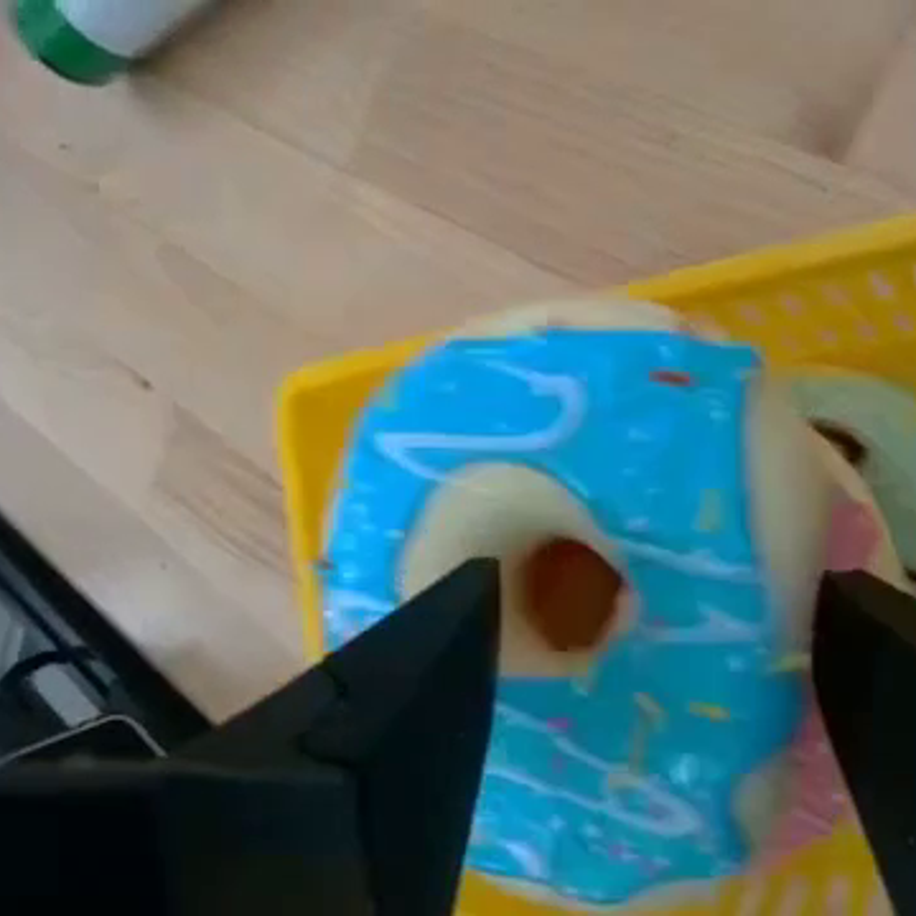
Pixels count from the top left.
1. Imagine showing someone this image flipped left-to-right; which object would they see farther left, the pale green doughnut at (912,520) or the blue-iced doughnut at (548,624)?
a. the pale green doughnut
b. the blue-iced doughnut
a
2. To shift a digital zoom from framing the pale green doughnut at (912,520) to framing the blue-iced doughnut at (548,624), which horizontal direction must the view pan in the image, right or left?
a. left
b. right
a
